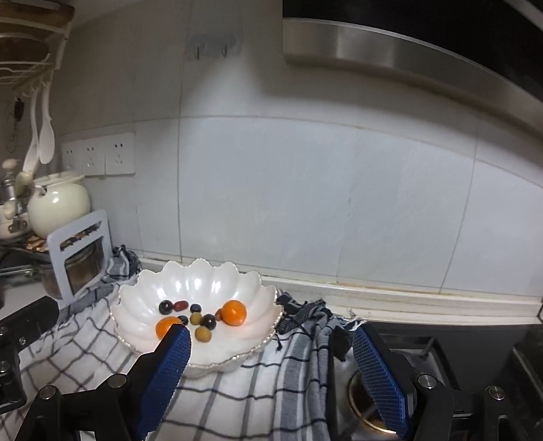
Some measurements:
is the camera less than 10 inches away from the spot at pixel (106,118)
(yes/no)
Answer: no
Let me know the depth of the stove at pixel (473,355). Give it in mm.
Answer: 361
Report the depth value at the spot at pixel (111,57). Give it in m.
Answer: 0.446
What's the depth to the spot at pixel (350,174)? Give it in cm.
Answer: 47.0
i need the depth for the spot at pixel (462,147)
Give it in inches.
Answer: 16.4
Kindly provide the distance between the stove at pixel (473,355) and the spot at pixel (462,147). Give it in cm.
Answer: 41.2
